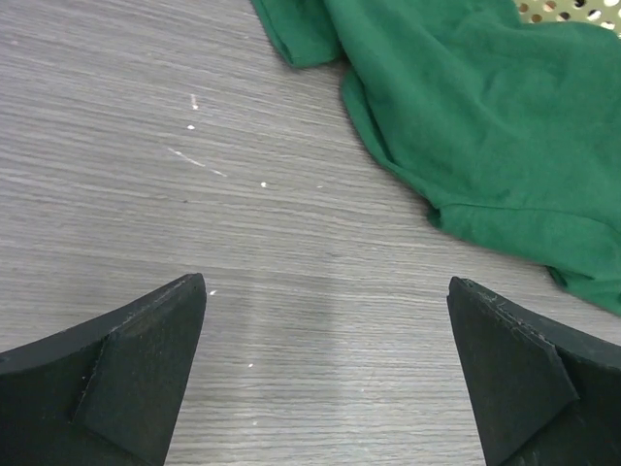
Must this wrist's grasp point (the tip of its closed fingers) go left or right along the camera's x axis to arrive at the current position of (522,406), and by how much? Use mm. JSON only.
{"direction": "right", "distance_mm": 42}

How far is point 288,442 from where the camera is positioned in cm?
22.7

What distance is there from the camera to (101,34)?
0.261 meters

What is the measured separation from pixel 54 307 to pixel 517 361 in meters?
0.212

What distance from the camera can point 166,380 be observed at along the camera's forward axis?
11.7cm

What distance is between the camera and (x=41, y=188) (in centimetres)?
22.9

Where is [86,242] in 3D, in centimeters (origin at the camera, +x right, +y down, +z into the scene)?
(-11.7, 0.5, 22.6)

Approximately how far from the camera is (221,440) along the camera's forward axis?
0.218 m

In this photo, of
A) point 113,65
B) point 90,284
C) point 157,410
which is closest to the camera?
point 157,410

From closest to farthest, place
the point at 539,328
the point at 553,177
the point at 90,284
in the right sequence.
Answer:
the point at 539,328 → the point at 90,284 → the point at 553,177

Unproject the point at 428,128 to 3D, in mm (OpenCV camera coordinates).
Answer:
(77, -68, 268)

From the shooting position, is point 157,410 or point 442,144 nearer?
point 157,410

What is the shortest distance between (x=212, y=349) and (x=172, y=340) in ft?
0.367

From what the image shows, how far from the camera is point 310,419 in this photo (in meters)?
0.234

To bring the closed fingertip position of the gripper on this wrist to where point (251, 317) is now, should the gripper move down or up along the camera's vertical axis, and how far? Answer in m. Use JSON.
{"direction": "down", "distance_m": 0.029}

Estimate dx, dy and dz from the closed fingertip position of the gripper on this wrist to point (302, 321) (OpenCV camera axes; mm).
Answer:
(-9, 33, 98)

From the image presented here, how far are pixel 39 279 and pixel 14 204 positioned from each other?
0.043 meters

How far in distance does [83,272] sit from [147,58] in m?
0.137

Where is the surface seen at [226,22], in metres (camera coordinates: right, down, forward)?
(-0.057, -0.143, 0.286)

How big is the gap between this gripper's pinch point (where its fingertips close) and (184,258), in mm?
116

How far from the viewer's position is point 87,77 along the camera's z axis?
9.89 inches

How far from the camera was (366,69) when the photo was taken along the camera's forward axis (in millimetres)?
268

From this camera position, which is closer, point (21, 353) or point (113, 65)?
point (21, 353)

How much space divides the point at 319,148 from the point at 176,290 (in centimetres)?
17.8

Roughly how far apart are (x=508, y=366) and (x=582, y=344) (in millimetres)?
19

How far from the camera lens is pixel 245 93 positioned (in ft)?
0.907
